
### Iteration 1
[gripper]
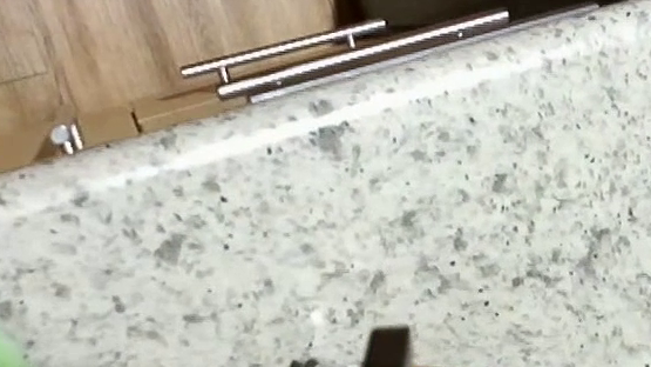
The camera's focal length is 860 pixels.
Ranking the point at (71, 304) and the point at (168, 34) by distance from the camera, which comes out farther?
point at (168, 34)
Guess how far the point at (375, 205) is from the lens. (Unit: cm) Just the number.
38.5
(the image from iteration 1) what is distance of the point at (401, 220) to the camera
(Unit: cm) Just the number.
38.9

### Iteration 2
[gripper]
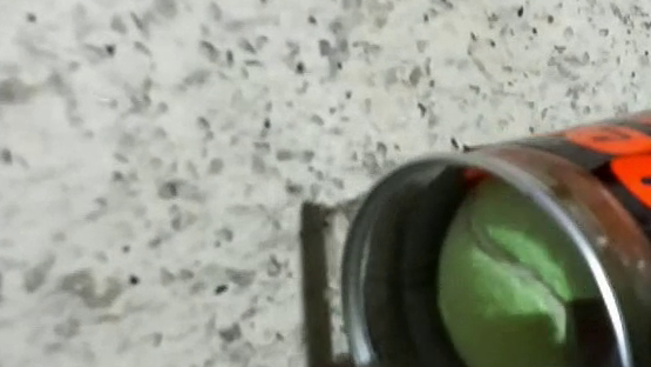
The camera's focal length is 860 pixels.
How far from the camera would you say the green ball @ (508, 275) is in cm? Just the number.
17.3
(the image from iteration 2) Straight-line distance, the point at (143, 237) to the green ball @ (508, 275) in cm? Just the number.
7.4
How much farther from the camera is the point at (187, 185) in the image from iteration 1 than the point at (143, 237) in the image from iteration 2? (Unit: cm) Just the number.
18.4
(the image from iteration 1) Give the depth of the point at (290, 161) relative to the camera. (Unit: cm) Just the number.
37.4
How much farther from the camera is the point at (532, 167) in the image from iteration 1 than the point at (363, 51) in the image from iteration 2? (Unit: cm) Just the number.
19.2
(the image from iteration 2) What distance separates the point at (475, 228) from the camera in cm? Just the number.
18.1
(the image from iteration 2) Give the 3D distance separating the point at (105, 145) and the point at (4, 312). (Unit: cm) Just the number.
3.5
